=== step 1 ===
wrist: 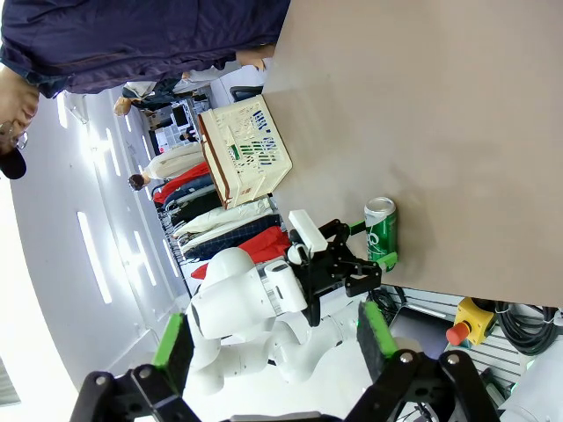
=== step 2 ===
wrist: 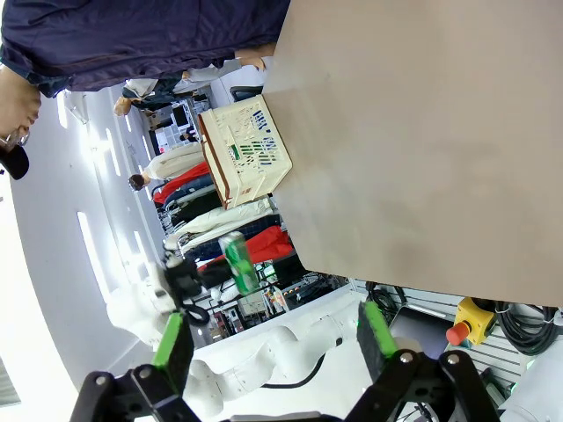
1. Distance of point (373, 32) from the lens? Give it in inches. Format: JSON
{"value_in": 14.5}
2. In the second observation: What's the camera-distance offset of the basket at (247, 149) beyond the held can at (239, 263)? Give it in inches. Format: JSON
{"value_in": 8.7}
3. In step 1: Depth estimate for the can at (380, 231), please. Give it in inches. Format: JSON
{"value_in": 19.6}
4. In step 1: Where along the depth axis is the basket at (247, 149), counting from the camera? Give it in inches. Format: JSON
{"value_in": 34.8}
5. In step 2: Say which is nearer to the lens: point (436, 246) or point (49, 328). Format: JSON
{"value": "point (436, 246)"}
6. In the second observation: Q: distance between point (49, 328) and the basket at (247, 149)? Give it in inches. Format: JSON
{"value_in": 82.9}
